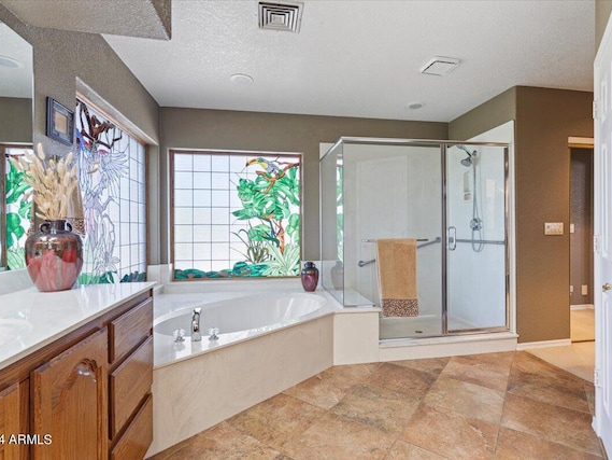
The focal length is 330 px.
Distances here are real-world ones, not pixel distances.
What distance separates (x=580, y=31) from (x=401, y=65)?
1.13 meters

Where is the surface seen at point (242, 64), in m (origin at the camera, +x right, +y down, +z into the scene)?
(-0.48, -1.26, 2.49)

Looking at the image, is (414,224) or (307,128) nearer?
(414,224)

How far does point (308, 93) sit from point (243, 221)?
4.87 feet

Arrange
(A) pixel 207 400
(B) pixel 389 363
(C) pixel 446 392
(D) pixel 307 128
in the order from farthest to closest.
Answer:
(D) pixel 307 128
(B) pixel 389 363
(C) pixel 446 392
(A) pixel 207 400

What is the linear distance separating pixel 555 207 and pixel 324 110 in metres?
2.42

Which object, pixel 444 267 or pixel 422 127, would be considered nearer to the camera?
pixel 444 267

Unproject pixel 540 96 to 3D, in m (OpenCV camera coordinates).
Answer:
(2.11, -1.20, 2.85)

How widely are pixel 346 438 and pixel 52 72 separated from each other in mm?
2407

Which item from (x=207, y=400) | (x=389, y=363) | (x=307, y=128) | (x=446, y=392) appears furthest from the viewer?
(x=307, y=128)

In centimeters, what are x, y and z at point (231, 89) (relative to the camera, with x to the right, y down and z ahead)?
(-67, -127, 297)

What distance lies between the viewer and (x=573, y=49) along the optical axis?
2.24 meters

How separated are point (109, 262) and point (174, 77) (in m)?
1.57

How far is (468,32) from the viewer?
2056 millimetres

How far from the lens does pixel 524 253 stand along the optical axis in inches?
113

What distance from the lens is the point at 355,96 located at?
311 cm

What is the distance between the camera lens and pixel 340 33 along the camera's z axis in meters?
2.09

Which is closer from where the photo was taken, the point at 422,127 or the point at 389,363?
the point at 389,363

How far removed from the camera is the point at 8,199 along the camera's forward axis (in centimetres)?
135

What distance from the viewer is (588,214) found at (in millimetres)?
4061

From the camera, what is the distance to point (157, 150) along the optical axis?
3381mm

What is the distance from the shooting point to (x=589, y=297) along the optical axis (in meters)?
4.13

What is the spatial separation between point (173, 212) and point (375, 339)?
2.40 m
